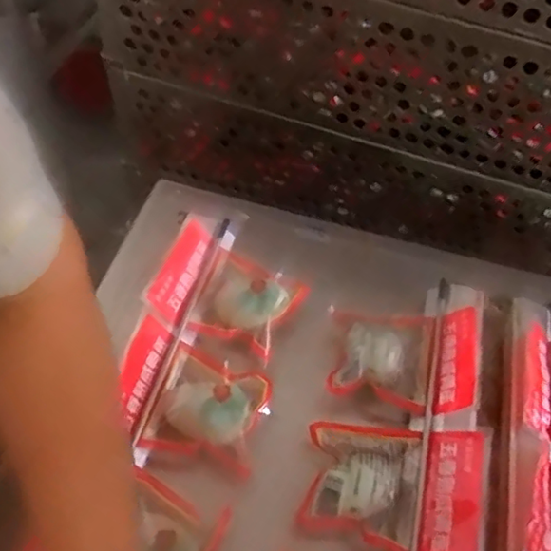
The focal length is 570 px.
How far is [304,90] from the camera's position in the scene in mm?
629

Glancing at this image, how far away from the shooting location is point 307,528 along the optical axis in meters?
0.42

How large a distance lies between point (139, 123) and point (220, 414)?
477mm

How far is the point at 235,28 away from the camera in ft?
1.97

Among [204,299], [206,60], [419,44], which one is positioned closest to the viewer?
[204,299]

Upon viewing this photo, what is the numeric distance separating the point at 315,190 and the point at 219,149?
13.7 centimetres

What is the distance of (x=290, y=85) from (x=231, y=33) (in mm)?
83

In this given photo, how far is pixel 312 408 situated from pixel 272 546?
105 mm

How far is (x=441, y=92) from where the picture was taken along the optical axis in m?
0.57

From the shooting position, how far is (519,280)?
54.1 centimetres

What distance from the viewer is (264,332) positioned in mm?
450

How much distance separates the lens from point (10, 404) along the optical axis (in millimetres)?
274

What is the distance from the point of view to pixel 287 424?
442 mm

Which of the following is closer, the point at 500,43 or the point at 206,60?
the point at 500,43

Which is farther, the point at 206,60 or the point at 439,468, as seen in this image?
the point at 206,60

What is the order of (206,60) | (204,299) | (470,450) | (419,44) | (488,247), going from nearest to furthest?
(470,450) → (204,299) → (419,44) → (206,60) → (488,247)

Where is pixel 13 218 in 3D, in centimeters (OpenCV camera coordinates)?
(-11.0, -2.4, 23.9)

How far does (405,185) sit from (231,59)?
0.25 m

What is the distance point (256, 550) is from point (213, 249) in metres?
0.24

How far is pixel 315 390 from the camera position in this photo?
45.2 centimetres

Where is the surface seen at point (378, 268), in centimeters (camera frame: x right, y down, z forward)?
(10.0, -0.7, 54.9)

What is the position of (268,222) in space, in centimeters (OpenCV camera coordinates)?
(-0.7, -5.3, 57.2)

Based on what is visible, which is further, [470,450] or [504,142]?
[504,142]
